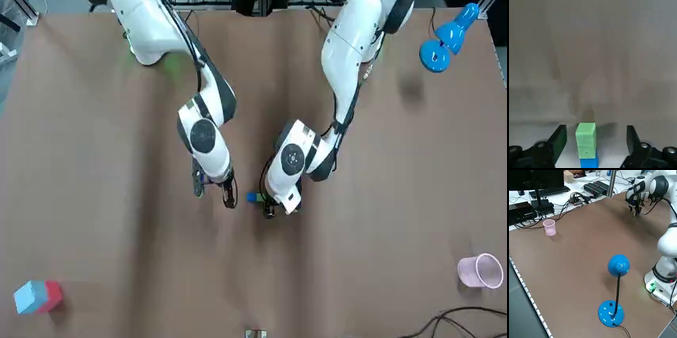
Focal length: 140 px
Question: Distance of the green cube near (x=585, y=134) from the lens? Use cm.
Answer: 14.3

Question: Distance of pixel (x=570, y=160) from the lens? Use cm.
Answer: 18.7

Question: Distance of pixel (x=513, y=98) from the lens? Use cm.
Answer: 16.5

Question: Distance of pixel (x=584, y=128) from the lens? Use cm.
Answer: 15.0

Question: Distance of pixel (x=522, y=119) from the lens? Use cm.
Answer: 17.3

